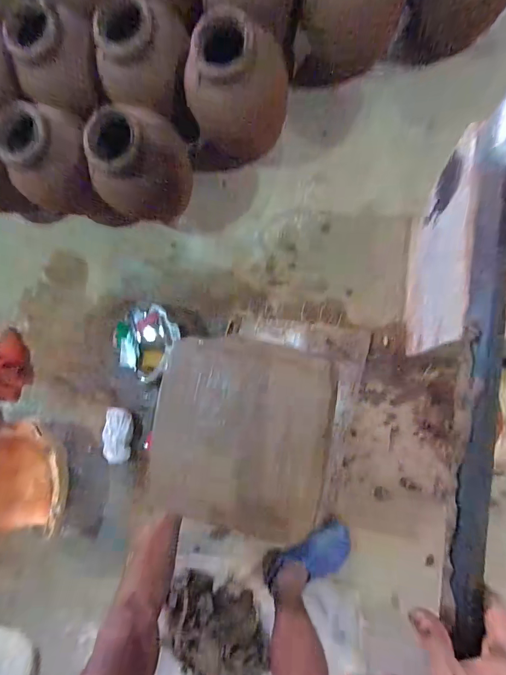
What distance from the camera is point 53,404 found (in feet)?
3.709

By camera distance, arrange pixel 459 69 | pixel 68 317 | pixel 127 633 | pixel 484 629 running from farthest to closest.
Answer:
pixel 68 317, pixel 459 69, pixel 127 633, pixel 484 629

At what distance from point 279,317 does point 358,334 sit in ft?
0.735

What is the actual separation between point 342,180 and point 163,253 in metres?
0.556

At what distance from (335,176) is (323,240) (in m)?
0.180

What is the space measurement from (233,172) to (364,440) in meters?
0.843

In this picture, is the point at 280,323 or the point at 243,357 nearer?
the point at 243,357

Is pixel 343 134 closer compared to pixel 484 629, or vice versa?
pixel 484 629

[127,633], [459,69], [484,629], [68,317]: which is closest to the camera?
[484,629]

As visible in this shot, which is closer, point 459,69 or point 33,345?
point 459,69

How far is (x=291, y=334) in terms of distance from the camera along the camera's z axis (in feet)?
3.341

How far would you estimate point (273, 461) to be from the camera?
2.257ft

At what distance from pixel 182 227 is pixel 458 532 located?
0.986 metres

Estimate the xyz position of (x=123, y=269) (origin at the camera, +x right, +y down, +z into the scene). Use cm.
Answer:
(-38.1, -19.6, 105.8)

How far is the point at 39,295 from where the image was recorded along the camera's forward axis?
3.829 feet

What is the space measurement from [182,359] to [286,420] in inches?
9.81

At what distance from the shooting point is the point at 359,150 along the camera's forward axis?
1.026 metres

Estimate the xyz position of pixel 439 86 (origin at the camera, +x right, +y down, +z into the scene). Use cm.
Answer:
(46.7, -62.4, 93.0)

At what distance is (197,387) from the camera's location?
2.428 feet

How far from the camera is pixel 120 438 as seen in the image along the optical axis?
3.414ft

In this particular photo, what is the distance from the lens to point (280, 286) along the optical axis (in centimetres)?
104.9

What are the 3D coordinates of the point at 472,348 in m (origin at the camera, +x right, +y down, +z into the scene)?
(0.200, 0.011, 0.326)

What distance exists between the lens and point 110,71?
880mm
